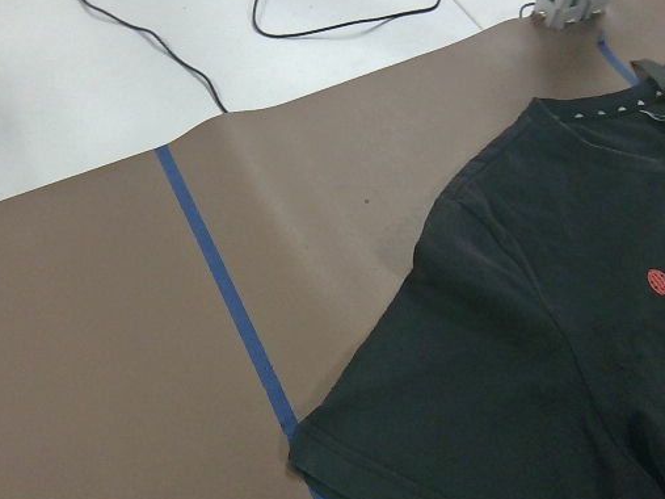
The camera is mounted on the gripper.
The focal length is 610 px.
Q: Give me the depth of the spot at column 291, row 105. Tell me briefly.
A: About 50.2 cm.
Q: Let me know the depth of the spot at column 516, row 254. Tell me briefly.
A: I'd estimate 42.9 cm.
Q: How far back from the lens is the spot at column 252, row 348? Tell me briefly.
A: Roughly 39.7 cm from the viewpoint.
Q: What depth does the camera see the spot at column 610, row 458 at? Tell me briefly.
A: Depth: 36.2 cm.
